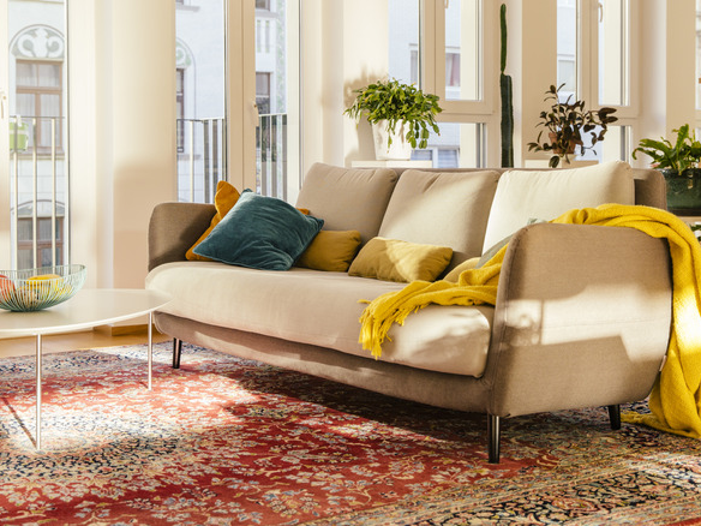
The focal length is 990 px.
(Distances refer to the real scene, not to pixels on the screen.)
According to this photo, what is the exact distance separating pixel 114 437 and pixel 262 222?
4.53 ft

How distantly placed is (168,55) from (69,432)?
9.62 feet

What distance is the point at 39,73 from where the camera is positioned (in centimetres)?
530

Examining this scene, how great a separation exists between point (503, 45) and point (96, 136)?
2.72 m

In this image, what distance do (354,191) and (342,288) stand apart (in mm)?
1146

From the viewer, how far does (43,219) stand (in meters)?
5.36

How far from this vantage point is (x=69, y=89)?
17.8 ft

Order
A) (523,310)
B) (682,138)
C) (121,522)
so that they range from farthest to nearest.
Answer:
1. (682,138)
2. (523,310)
3. (121,522)

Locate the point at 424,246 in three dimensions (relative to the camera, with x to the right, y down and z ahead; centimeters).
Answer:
(27, -6, 357)

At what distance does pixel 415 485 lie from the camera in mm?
2491

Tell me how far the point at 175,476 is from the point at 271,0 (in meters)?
4.03

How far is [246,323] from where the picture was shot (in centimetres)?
351

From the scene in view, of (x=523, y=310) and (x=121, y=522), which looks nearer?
(x=121, y=522)

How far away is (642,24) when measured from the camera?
718cm

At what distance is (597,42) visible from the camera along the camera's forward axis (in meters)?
7.01

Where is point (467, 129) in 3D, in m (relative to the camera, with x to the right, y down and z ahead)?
(0.78, -0.90, 6.64)

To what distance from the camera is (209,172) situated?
5.82 meters

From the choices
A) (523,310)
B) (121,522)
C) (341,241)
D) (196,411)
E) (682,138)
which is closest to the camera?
(121,522)

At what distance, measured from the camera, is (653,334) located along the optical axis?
2962 mm

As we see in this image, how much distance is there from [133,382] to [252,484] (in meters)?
1.50

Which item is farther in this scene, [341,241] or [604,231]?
[341,241]

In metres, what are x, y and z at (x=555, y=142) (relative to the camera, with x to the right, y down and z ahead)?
(1.24, -0.73, 6.03)

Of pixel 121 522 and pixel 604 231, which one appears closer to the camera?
pixel 121 522
